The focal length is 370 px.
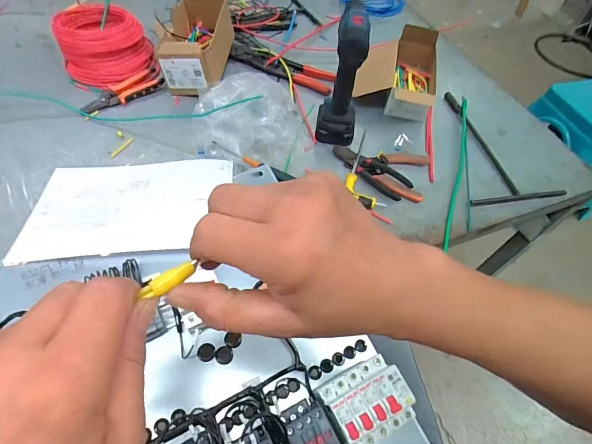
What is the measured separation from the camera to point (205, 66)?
2.307ft

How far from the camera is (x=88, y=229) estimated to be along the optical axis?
0.535m

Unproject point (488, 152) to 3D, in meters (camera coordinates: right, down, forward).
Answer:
(0.378, -0.137, 0.728)

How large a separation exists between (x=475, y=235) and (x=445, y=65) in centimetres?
49.4

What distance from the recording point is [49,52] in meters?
0.809

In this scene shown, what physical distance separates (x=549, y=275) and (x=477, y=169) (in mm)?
859

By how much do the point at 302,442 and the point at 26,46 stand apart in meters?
0.958

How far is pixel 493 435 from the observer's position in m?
1.014

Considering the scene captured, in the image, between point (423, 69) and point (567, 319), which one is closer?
point (567, 319)

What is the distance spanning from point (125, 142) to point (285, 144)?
0.290 meters

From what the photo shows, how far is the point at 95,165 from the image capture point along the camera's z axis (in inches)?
24.90

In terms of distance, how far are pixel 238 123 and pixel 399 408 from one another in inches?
19.68

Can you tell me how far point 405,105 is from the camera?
0.766 meters

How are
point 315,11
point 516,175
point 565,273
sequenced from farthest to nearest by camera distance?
point 565,273, point 315,11, point 516,175

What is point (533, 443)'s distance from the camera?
100.0 cm

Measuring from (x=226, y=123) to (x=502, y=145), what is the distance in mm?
545

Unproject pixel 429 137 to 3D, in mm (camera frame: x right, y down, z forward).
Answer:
(265, -167, 735)

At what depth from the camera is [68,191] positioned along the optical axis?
0.578m

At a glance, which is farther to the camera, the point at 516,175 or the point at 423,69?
the point at 423,69

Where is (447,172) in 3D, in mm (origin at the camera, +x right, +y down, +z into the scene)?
(277, -90, 679)

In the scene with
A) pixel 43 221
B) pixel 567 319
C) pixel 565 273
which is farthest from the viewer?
pixel 565 273

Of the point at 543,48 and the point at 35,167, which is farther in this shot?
the point at 543,48

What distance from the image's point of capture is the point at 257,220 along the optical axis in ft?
0.616
